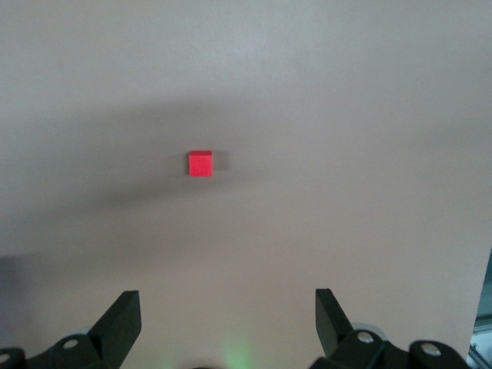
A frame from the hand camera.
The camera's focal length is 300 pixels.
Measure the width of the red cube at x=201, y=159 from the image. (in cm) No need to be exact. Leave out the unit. 4
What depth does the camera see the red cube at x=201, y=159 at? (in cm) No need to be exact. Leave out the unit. 47
